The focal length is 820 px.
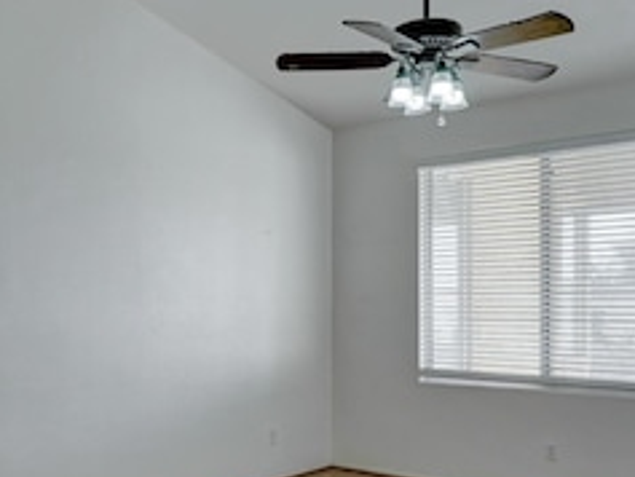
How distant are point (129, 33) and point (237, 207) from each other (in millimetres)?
1432

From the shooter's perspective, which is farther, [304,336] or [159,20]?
[304,336]

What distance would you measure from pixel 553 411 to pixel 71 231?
3.39 m

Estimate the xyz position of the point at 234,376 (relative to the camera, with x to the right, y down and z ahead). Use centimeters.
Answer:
(-61, 101, 585)

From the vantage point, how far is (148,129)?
532 cm

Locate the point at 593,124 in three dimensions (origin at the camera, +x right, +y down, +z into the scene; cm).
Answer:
(180, -73, 558)

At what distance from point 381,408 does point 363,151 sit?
207 centimetres

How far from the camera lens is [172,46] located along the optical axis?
5.53 m

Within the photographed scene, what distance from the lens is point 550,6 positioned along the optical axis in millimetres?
4618

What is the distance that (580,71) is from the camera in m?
5.33

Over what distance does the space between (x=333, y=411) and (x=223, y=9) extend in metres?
3.34

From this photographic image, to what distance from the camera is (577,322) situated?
5.57 m

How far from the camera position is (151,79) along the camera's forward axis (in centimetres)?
536

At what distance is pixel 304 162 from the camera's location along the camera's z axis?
261 inches

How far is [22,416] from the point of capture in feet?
14.4

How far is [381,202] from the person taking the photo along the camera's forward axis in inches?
260

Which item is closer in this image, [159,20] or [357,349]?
[159,20]

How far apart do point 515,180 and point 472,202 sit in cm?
36

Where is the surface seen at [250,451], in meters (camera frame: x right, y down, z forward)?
(-0.50, 1.59, 5.94)

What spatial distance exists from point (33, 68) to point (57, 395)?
1863 millimetres

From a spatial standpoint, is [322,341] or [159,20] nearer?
[159,20]
